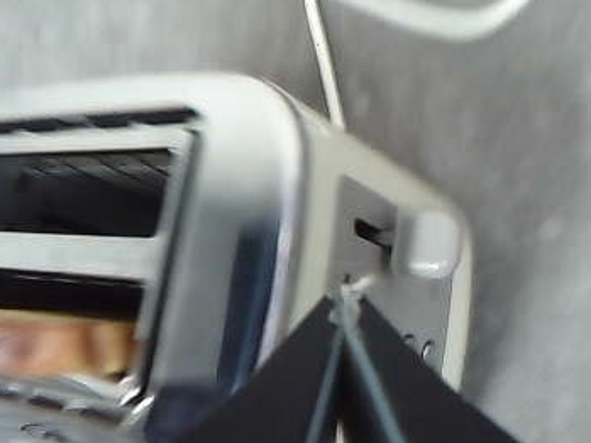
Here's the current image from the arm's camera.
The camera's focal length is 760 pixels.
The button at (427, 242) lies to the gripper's right.
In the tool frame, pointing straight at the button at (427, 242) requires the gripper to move down.
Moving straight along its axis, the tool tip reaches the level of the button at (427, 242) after 13.4 centimeters.
